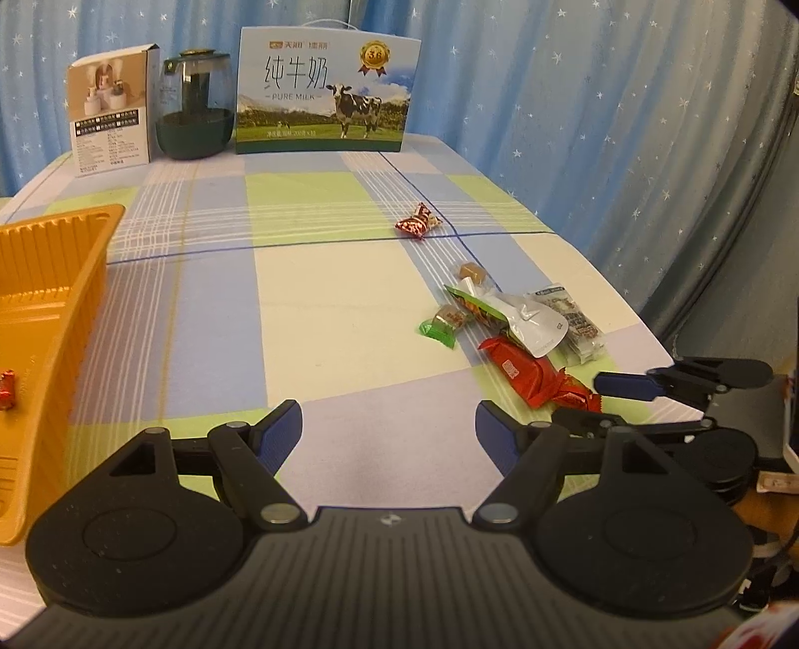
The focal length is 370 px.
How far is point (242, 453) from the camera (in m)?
0.080
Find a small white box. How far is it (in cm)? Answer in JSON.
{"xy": [112, 89], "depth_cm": 34.2}
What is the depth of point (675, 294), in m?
1.030
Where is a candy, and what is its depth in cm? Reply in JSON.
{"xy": [448, 318], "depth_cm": 28.7}
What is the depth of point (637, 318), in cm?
36.3
